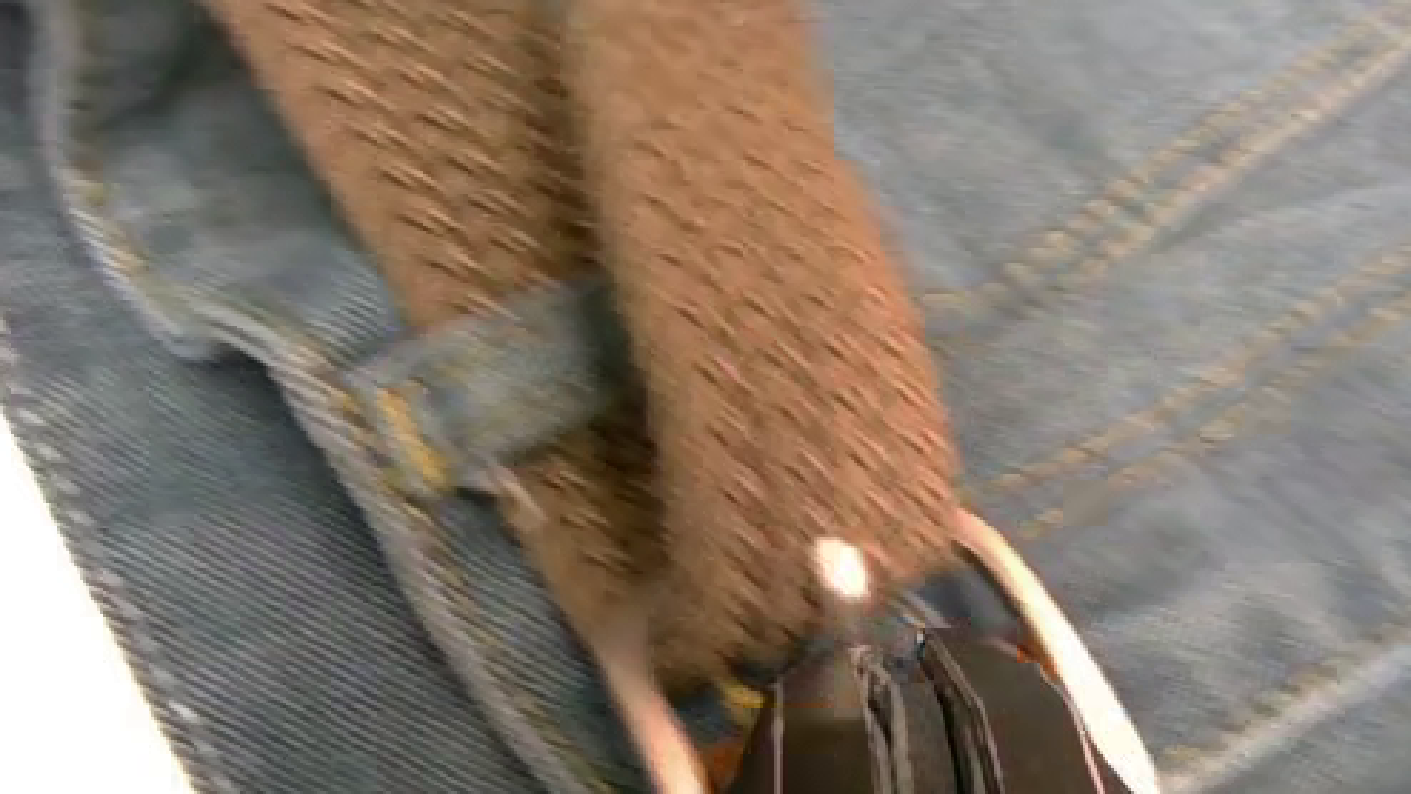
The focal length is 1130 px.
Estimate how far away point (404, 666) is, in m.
0.114
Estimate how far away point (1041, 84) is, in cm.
16.8
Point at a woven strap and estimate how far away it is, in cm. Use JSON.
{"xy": [469, 129], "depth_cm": 10.6}
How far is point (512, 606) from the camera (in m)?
0.106
